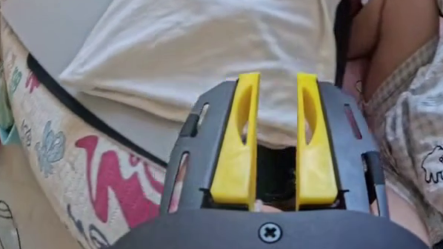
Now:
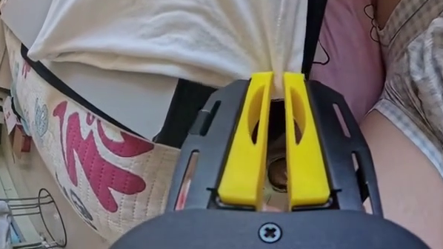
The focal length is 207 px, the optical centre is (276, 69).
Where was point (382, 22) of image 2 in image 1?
[368, 96]
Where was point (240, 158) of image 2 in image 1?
moved
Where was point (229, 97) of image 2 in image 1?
moved
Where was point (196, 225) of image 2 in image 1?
on the gripper
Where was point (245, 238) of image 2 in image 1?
on the gripper
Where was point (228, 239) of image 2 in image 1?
on the gripper
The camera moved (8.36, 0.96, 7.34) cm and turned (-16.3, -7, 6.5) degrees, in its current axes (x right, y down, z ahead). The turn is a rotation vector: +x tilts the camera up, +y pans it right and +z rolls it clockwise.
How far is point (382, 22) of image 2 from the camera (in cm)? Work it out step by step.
Match in image 1: (368, 96)
Lens distortion: too large to triangulate
Depth by eye ≈ 43.9 cm
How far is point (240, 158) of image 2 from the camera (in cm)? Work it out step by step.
Match in image 1: it moved, so can't triangulate
Depth by eye ≈ 7.3 cm
